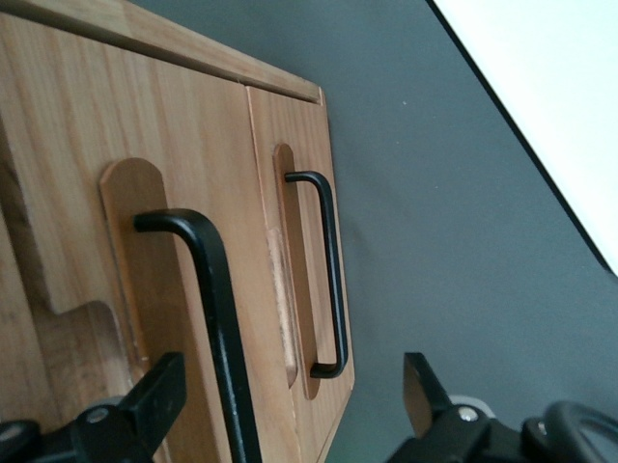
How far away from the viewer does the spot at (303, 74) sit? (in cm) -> Estimated at 38.8 centimetres.
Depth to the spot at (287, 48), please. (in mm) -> About 388 millimetres.
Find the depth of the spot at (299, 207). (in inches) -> That's 11.7 inches.
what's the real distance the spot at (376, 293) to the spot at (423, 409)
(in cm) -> Close to 31.5 centimetres.
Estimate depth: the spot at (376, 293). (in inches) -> About 16.5 inches from the camera.
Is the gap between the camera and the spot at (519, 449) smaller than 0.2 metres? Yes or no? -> Yes.
